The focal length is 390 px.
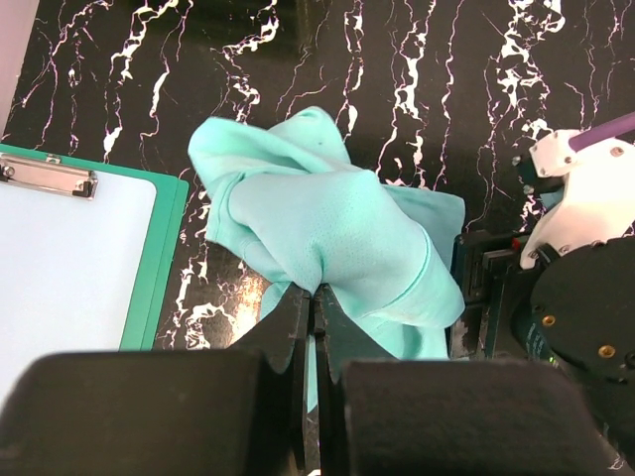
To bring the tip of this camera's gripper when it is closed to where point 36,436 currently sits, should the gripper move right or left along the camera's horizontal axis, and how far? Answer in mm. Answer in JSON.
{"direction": "left", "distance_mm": 20}

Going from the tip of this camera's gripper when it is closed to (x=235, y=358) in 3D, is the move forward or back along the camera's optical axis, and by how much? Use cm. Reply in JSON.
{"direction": "back", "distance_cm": 11.4}

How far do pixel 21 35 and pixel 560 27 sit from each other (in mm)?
551

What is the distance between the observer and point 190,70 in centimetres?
38.9

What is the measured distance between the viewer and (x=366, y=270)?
0.490 ft

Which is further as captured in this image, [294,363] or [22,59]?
[22,59]

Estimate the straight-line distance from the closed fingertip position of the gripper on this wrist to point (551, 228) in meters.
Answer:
0.146

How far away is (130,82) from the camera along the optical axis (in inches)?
15.34

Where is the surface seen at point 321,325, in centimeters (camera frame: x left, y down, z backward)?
(-0.1, 2.2, -9.9)

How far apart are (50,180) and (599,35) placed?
0.561 m

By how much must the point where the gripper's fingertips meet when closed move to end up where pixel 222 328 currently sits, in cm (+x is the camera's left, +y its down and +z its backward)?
(8.8, 6.3, -21.4)

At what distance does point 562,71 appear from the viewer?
0.378m

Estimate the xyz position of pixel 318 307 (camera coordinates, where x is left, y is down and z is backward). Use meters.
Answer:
(0.000, 0.019, -0.114)

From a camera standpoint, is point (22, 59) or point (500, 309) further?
point (22, 59)

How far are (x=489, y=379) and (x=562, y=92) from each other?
0.440 meters

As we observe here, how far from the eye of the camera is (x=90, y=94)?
1.278 ft

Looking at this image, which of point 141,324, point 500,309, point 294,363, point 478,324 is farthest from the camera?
point 141,324

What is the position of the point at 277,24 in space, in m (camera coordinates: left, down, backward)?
(0.042, -0.222, -0.392)

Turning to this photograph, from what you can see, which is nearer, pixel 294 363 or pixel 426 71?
pixel 294 363

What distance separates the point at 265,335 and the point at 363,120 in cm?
32.6

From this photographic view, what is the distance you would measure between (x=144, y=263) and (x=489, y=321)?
0.996ft

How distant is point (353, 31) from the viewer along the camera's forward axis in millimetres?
389

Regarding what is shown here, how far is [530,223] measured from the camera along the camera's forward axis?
364 mm

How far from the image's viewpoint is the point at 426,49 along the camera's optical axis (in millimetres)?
385

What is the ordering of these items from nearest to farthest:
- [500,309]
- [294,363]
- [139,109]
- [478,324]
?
[294,363] < [500,309] < [478,324] < [139,109]

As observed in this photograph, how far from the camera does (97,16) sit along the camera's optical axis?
398mm

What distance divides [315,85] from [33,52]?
295mm
